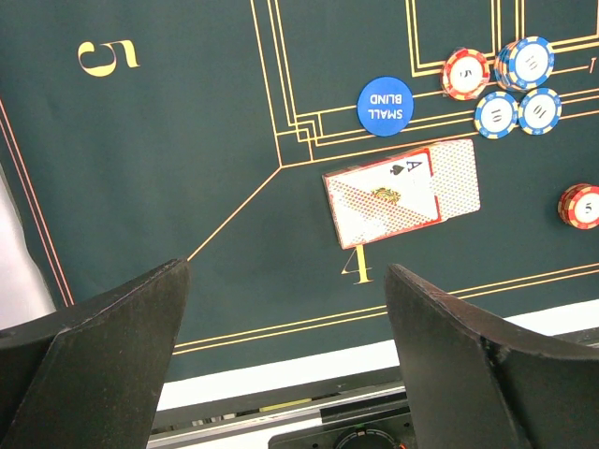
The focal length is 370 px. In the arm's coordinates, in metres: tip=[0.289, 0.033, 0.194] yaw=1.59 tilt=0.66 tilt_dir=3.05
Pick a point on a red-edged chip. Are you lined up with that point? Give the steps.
Red-edged chip: pixel (466, 74)
Where the gripper would land, going straight down: (278, 200)
Offset right in the image ≈ 0.158 m
Offset up in the image ≈ 0.107 m
Image right, in the arm's axes = (cos(yaw), sin(yaw)) = (cos(1.59), sin(1.59)) = (-0.019, 1.000)
Image up, in the arm's axes = (-sin(yaw), cos(yaw)) = (-1.000, -0.019)
Move = offset right · image right + offset up · image up = 0.158 · (-0.019, 1.000) + 0.107 · (-1.000, -0.019) = (-0.110, 0.156) m
Target = tip + move = (0.289, 0.033) + (-0.110, 0.156) = (0.179, 0.189) m
Distance to move = √((-0.110)² + 0.156²) = 0.191 m
Lined up (within 0.02 m)? 0.191 ≥ 0.02, so no
